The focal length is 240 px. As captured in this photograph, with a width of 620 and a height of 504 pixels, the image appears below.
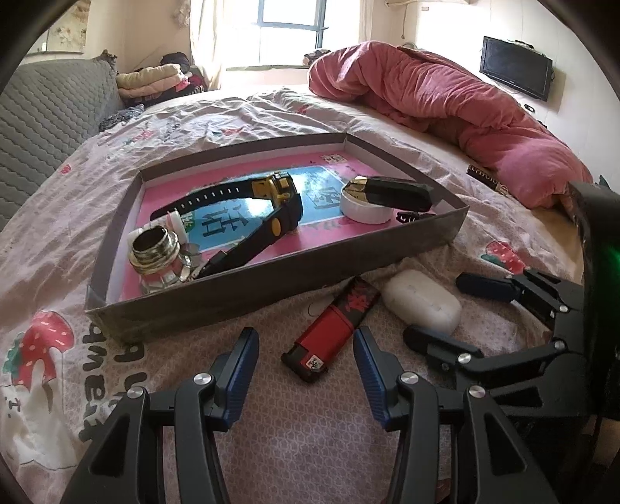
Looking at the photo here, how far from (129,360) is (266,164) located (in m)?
0.265

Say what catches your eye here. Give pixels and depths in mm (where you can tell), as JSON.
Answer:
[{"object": "pink duvet", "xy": [446, 97], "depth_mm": 396}, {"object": "grey tray", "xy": [271, 287], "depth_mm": 134}, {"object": "metal-necked glass jar", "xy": [159, 256]}, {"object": "white round tin", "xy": [364, 211], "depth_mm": 190}]

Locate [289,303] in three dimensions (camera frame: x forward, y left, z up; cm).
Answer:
(14.6, 1.2, -2.0)

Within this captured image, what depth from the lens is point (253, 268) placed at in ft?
0.388

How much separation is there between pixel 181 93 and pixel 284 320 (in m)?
1.923

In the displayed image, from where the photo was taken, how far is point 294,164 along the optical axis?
0.285 m

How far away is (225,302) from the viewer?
127mm

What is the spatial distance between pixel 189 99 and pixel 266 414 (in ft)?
4.825

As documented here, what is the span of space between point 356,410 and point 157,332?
12.2 centimetres

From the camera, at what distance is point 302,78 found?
2.231 meters

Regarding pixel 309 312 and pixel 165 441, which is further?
pixel 309 312

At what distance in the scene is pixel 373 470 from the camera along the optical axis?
3.29 inches

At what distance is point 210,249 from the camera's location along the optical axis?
17.0 cm

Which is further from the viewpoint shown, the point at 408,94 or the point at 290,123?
the point at 408,94

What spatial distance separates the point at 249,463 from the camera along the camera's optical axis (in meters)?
0.083

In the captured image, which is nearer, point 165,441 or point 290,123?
point 165,441

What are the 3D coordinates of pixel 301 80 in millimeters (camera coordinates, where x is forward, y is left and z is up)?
(2241, 82, 2371)

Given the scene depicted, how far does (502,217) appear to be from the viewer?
8.62 inches
